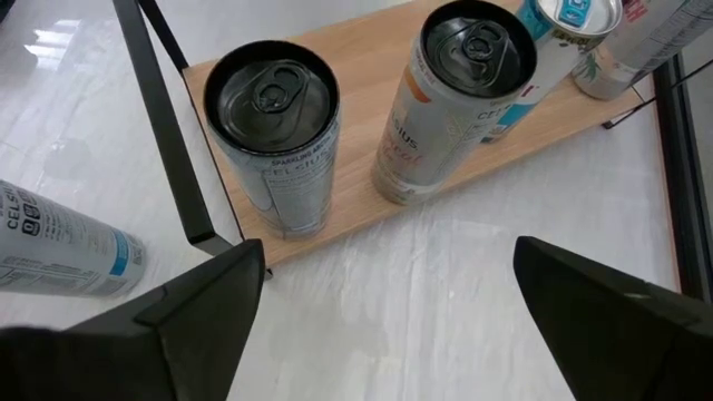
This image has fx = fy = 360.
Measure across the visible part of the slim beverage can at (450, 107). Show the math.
Actual size: about 5.3 cm
Opposite edges: (403, 72), (486, 133)
Size in the image = sqrt((486 - 403)^2 + (133 - 72)^2) = 103 px
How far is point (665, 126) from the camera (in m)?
0.407
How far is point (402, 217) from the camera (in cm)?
34.5
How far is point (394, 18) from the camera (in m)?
0.360
